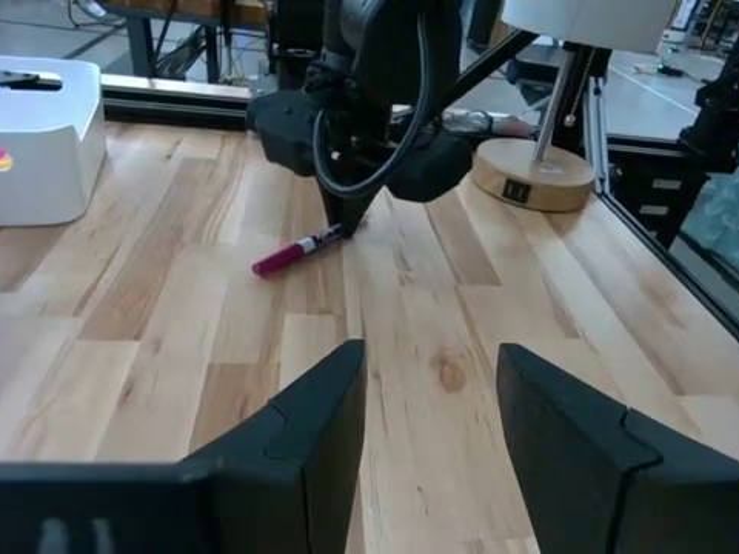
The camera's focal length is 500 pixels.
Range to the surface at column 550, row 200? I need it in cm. I'd say 54 cm.
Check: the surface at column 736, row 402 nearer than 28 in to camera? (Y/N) Y.
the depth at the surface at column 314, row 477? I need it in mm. Looks like 61 mm.
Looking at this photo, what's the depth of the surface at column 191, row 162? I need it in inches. Somewhere near 21 in.
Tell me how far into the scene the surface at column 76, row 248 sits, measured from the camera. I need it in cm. About 40 cm.
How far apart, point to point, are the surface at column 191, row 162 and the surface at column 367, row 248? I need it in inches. Estimated: 9 in.
